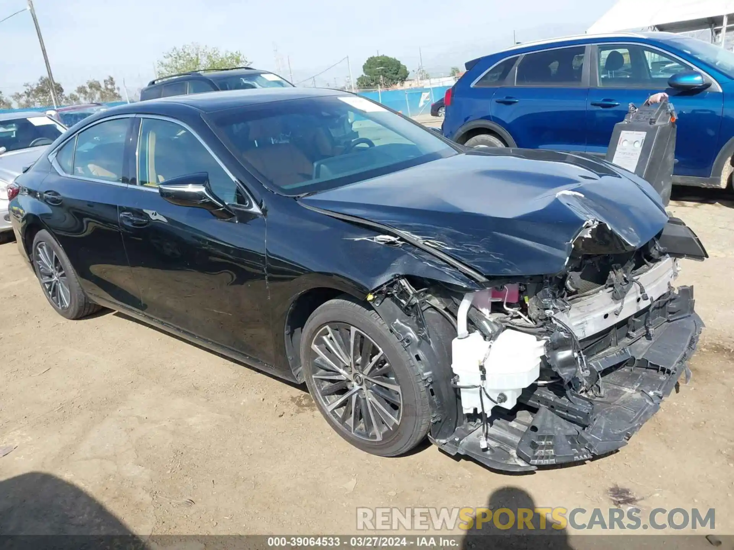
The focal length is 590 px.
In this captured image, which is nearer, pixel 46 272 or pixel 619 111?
pixel 46 272

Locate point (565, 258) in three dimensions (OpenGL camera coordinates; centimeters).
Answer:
(82, 7, -246)

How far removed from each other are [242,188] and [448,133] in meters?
5.10

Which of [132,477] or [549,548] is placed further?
[132,477]

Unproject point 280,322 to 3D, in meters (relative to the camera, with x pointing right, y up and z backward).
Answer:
(-0.46, -0.25, -3.17)

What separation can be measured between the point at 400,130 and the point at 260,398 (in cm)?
205

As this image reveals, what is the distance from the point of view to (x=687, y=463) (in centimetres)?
277

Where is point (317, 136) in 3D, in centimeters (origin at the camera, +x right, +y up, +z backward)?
(-31, 85, -366)

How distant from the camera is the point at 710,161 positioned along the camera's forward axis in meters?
6.15

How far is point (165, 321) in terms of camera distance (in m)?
4.01

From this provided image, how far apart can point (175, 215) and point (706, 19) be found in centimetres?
2060

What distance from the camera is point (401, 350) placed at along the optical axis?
8.63 ft

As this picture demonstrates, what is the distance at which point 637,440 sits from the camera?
2959 millimetres

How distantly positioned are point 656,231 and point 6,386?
4351mm

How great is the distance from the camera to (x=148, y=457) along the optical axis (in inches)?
129

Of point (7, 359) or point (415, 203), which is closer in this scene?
point (415, 203)

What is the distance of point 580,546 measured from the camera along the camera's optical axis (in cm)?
239

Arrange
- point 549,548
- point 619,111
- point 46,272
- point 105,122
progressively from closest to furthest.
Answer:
point 549,548 < point 105,122 < point 46,272 < point 619,111

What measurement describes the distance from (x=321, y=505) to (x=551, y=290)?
1.45 m

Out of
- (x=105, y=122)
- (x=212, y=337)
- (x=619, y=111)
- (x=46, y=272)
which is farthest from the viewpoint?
(x=619, y=111)

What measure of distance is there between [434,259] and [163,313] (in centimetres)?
222

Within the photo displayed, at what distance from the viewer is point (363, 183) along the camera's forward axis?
10.8 feet

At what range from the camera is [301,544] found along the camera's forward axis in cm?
258
